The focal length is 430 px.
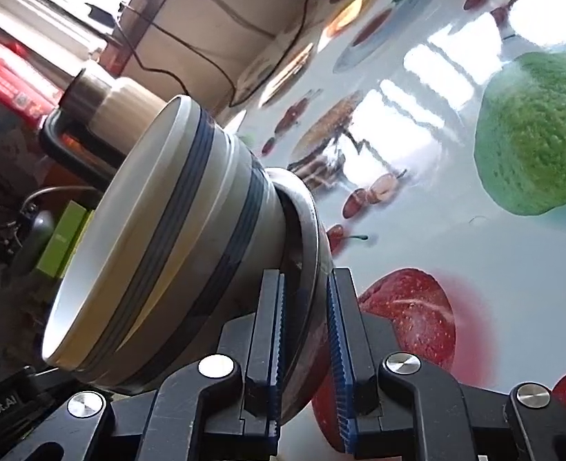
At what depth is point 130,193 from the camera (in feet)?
0.608

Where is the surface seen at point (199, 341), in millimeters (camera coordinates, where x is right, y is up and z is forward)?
(-24, -33, 122)

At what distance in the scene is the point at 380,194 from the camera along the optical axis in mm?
228

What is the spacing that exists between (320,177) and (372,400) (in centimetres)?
22.9

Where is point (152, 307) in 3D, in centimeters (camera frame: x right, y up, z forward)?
(-3.4, -2.1, 10.8)

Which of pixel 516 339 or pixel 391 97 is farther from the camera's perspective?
pixel 391 97

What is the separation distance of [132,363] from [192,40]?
745 millimetres

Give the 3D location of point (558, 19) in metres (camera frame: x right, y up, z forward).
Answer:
(0.137, 0.099, 0.158)

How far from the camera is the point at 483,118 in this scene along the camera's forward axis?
18.3cm

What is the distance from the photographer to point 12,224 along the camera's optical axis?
28.53 inches

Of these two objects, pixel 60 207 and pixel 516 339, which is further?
pixel 60 207

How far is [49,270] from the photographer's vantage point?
0.681m

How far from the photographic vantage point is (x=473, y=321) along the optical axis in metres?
0.143

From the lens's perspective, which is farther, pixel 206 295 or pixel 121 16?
pixel 121 16

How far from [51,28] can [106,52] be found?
22.2 centimetres

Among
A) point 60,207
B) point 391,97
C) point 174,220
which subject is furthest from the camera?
point 60,207

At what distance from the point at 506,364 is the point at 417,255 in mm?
72

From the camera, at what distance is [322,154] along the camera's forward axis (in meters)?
0.309

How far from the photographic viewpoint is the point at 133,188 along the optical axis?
0.184m

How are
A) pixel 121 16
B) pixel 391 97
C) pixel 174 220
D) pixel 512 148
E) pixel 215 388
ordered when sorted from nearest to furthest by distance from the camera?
pixel 215 388 < pixel 174 220 < pixel 512 148 < pixel 391 97 < pixel 121 16

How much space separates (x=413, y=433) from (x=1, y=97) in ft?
3.029

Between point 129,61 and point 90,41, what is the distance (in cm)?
14.3

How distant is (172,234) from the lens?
0.105 m
